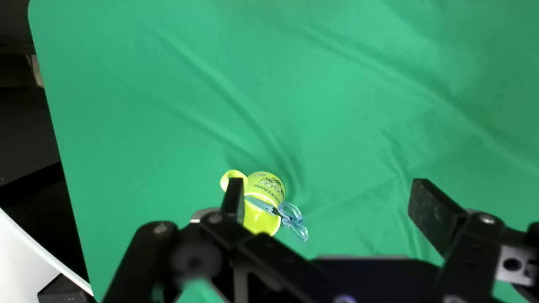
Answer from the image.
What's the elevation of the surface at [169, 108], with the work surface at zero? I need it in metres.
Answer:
0.000
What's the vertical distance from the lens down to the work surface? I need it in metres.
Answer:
0.522
